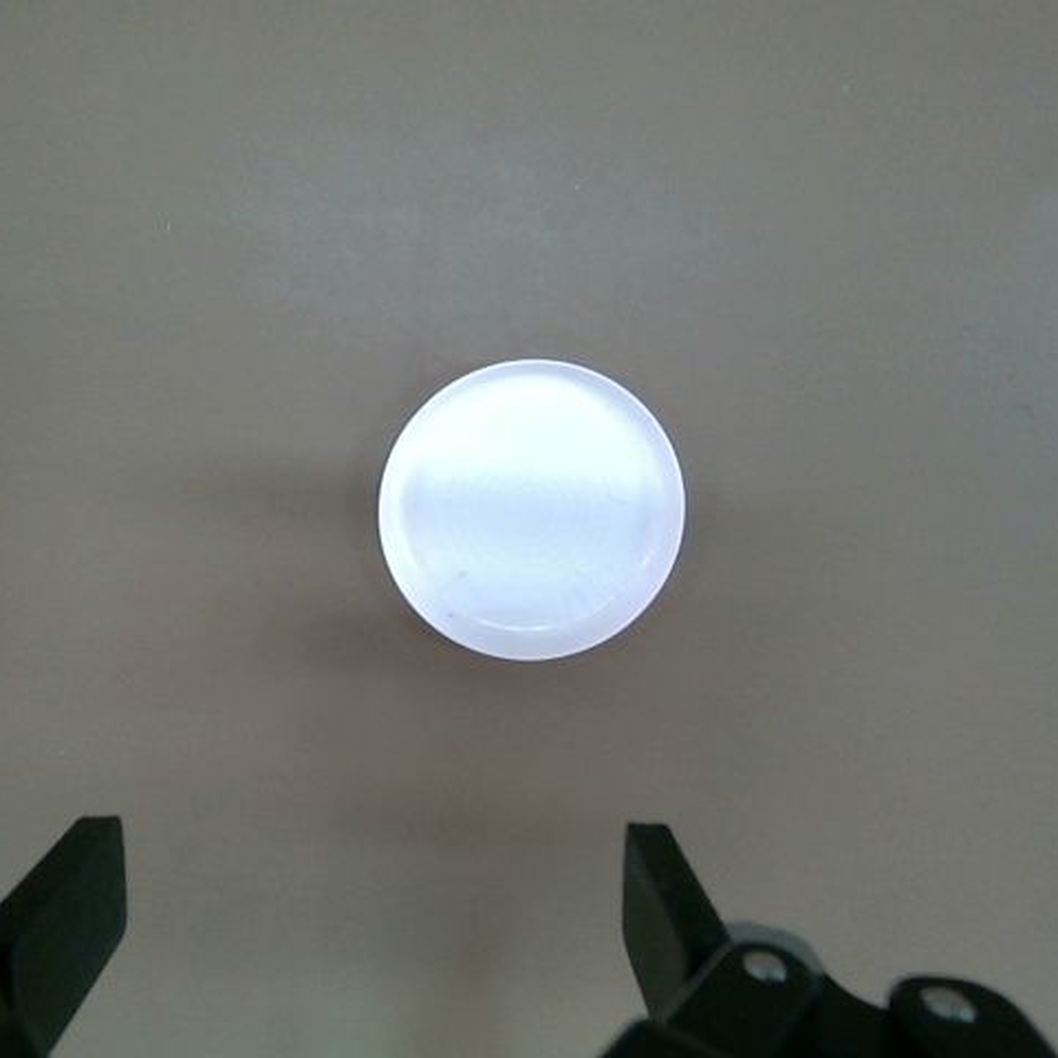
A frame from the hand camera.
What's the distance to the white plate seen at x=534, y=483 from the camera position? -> 52.5 cm.
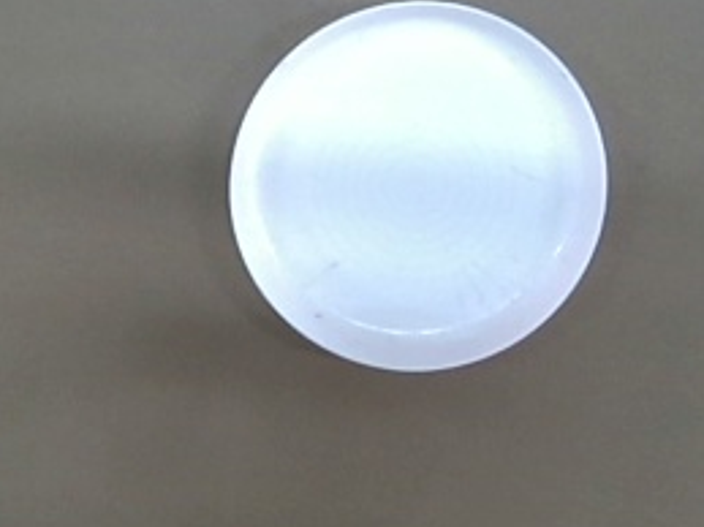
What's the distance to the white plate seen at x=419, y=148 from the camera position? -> 52.5 cm.
